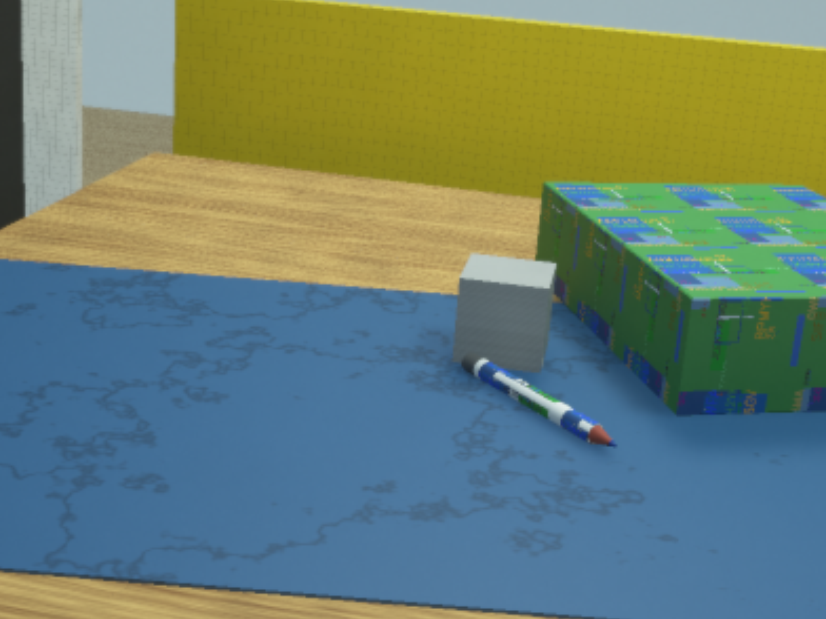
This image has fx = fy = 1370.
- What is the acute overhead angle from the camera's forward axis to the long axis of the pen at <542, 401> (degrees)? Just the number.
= 35
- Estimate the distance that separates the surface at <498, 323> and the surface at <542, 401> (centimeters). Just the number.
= 6.9
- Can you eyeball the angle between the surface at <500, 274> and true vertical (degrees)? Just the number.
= 88
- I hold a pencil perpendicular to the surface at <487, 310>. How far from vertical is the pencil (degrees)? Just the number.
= 90
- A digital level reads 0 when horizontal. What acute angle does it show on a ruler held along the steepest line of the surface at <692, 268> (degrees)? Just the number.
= 0
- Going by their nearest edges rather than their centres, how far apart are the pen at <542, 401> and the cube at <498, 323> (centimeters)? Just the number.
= 0.6
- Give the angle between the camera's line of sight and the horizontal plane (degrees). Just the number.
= 19
